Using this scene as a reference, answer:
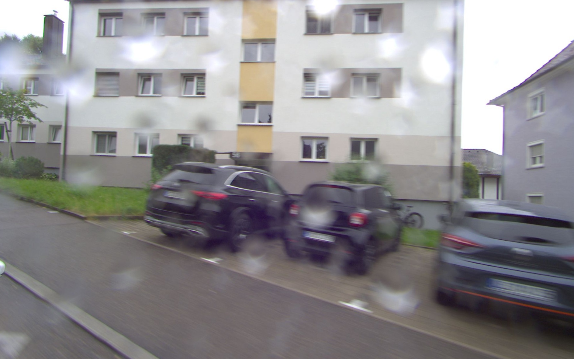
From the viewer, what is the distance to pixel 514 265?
10.9 ft

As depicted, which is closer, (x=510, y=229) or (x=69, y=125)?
(x=510, y=229)

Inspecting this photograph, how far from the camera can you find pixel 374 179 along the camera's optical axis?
9.04 metres

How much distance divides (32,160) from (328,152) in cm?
1435

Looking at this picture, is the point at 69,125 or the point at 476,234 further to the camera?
the point at 69,125

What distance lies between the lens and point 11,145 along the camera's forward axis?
1836 cm

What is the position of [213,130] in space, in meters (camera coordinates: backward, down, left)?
(-13.74, -2.16, 3.36)

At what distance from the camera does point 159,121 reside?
45.9ft

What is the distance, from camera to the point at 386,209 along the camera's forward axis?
6.27 metres

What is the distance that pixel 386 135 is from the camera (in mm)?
12937

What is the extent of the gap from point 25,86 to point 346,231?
23454 millimetres

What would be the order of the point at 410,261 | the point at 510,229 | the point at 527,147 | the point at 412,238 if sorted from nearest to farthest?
the point at 510,229, the point at 410,261, the point at 412,238, the point at 527,147

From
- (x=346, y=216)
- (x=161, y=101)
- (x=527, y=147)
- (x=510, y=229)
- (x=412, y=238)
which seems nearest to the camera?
(x=510, y=229)

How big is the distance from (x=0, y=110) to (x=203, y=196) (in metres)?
16.7

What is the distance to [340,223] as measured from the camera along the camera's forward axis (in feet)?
16.5

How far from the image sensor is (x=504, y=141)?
19623 mm

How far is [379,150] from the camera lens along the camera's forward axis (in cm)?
1295

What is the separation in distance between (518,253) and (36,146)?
23240 mm

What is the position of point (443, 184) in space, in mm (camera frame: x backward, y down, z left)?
(-12621, 208, -6586)

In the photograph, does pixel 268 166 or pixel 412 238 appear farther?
pixel 268 166

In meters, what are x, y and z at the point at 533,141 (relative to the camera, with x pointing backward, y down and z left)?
(-17.02, -2.05, -13.92)

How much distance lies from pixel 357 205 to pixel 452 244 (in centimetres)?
163

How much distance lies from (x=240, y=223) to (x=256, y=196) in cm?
76
